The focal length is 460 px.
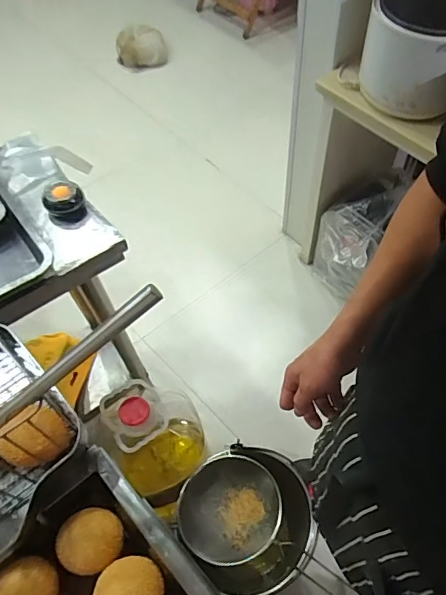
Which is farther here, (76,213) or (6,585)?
(76,213)

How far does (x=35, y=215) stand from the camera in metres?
0.953

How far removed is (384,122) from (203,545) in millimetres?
1120

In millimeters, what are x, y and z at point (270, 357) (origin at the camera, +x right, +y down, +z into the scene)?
(177, 218, 1601)

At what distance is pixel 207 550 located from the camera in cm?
101.0

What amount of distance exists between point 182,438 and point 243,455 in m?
0.322

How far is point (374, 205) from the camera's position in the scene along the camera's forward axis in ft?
4.832

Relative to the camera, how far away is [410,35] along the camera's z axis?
1000 millimetres

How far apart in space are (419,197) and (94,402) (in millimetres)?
1141

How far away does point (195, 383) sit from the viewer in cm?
160.7

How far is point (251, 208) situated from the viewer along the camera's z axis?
7.068 ft

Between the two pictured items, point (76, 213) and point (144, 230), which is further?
point (144, 230)

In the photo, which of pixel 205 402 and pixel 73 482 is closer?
pixel 73 482

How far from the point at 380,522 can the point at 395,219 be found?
12.41 inches

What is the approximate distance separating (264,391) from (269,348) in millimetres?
163

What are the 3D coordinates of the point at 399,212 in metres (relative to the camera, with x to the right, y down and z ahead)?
(0.199, -0.094, 0.492)

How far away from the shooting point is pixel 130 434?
103.1 cm

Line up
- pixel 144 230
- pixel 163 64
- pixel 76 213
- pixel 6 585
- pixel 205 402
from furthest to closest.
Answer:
pixel 163 64, pixel 144 230, pixel 205 402, pixel 76 213, pixel 6 585

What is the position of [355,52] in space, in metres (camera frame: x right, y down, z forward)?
(0.373, -0.670, 1.263)

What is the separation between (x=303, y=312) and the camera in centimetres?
165.7

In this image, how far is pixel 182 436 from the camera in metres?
1.397

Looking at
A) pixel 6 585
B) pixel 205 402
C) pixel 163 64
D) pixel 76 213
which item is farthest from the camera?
pixel 163 64

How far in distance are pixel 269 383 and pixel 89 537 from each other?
966mm
